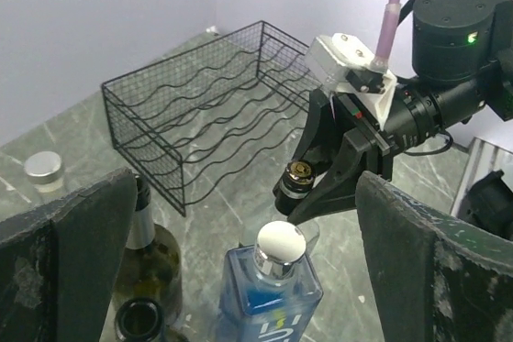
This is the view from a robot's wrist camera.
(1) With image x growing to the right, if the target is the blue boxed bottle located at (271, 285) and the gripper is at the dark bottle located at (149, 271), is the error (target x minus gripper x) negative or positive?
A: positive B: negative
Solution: A
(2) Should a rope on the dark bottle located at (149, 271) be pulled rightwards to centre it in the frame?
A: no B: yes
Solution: B
